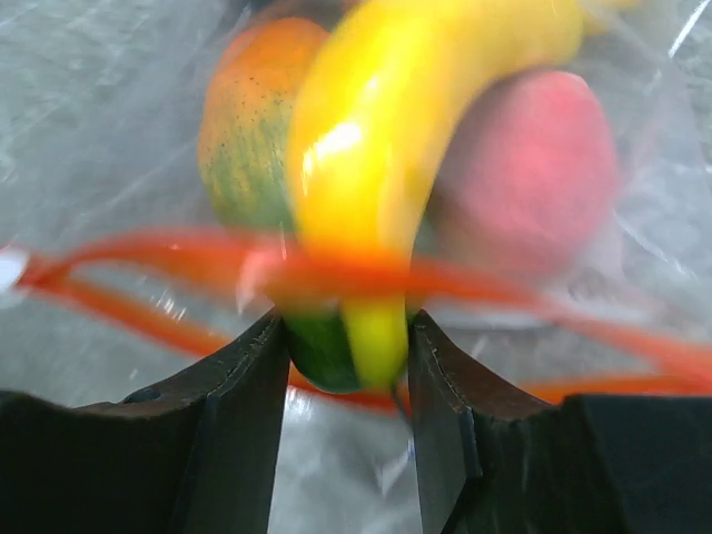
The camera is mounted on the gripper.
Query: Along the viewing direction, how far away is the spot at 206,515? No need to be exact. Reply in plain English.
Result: I'd estimate 7 centimetres.
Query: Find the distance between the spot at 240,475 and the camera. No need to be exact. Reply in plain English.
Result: Around 9 centimetres.
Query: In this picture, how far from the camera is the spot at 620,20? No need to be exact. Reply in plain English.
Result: 22 centimetres, roughly.
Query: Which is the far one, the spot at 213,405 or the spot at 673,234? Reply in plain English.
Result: The farther one is the spot at 673,234.
